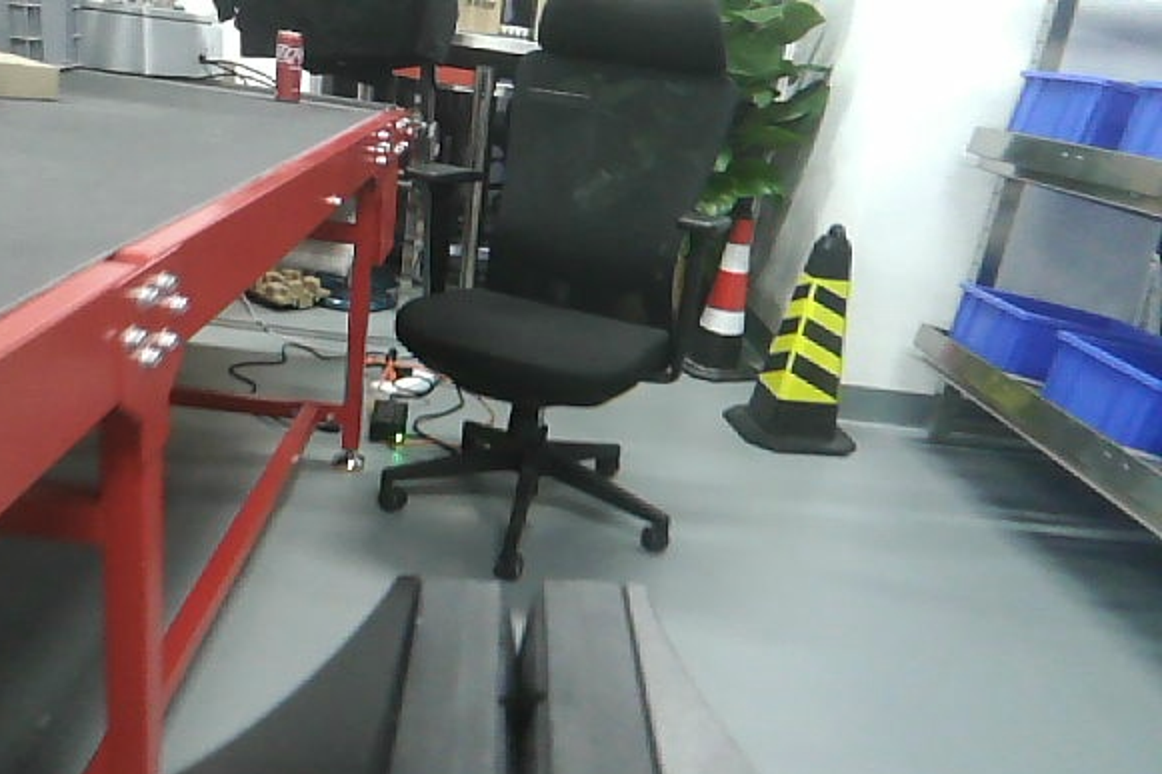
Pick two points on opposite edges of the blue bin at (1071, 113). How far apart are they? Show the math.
Actual size ≈ 14.4 cm
Edge pixels: (1067, 141), (1079, 74)
Size in the image = √((1079 − 1067)² + (141 − 74)²) = 68 px
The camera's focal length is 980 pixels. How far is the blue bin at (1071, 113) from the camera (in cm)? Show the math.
Distance = focal length × actual size ÷ size in the image = 980 × 14.4 ÷ 68 = 207.5 cm
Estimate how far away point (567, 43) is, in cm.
207.2
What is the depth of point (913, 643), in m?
1.846
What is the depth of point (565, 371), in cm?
169.1
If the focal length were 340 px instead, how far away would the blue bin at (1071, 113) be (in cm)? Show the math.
Distance = focal length × actual size ÷ size in the image = 340 × 14.4 ÷ 68 = 72.0 cm
